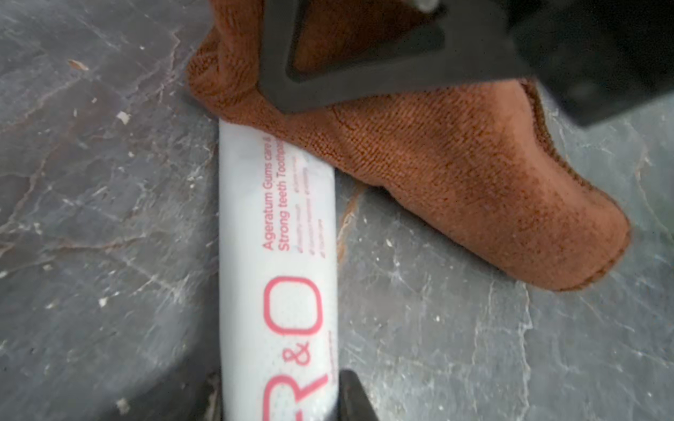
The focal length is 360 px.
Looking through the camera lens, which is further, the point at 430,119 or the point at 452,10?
the point at 430,119

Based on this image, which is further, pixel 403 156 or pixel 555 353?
pixel 555 353

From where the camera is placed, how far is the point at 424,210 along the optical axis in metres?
0.140

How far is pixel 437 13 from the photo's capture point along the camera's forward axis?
73 mm

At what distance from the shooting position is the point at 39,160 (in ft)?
0.310

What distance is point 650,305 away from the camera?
0.210 m

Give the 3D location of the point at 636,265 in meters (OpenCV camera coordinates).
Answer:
(0.153, 0.026, 0.220)

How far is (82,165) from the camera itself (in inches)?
3.94

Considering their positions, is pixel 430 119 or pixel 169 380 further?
pixel 430 119

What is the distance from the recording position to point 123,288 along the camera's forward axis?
0.094 metres

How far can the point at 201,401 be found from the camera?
0.079m

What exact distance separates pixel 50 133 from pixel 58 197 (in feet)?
0.070

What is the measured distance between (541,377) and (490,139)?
9.4 centimetres

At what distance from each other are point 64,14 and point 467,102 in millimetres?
143

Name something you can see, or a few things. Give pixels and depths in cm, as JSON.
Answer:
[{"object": "brown cloth", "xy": [455, 174], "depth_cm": 12.6}, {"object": "toothpaste tube", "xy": [276, 241], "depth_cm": 9.9}]

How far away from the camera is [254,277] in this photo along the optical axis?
0.094 metres

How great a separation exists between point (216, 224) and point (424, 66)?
75mm

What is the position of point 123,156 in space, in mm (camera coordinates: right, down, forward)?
(-70, -17, 107)
